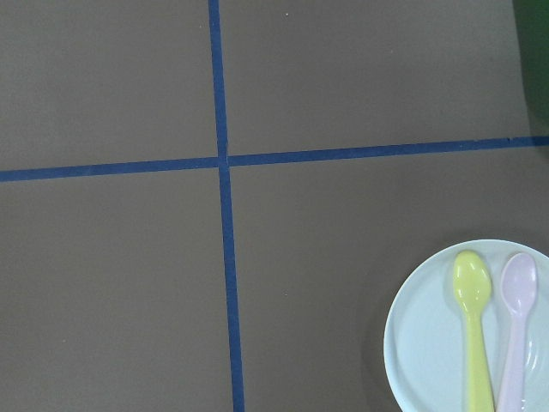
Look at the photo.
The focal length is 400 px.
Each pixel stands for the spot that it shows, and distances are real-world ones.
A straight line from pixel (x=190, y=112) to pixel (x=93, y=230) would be 13.8cm long.
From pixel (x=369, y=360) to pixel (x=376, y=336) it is 2.2cm.
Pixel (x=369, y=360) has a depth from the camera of 35.3cm.
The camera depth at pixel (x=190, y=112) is 36.7cm.
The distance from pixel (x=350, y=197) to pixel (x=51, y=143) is 27.7cm.
